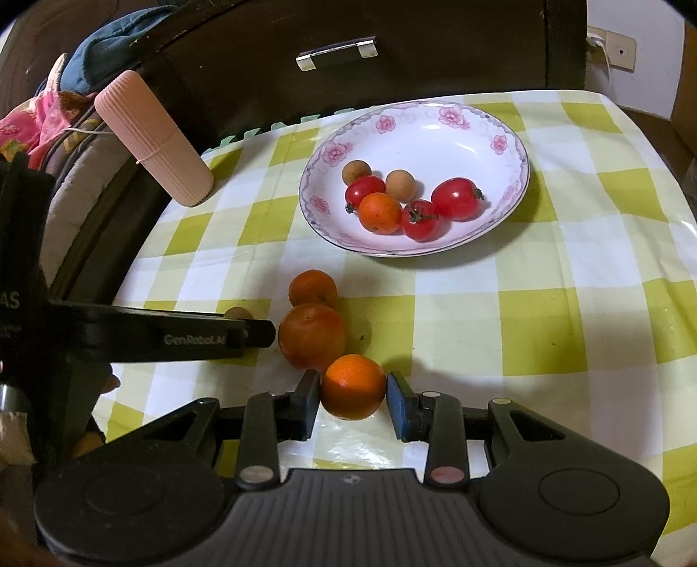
farther-by the metal handle at (336,55) vs the small orange at (354,386): 13.8 centimetres
range the flowered plate at (436,118) to the metal handle at (336,55): 13.1 centimetres
distant one of the spot at pixel (162,240), the flowered plate at (436,118): the spot at pixel (162,240)
the spot at pixel (498,158) observed depth: 22.5 centimetres
the spot at pixel (410,215) depth: 20.2 centimetres
excess range of the spot at pixel (441,215) relative to the spot at pixel (411,429): 12.1 centimetres
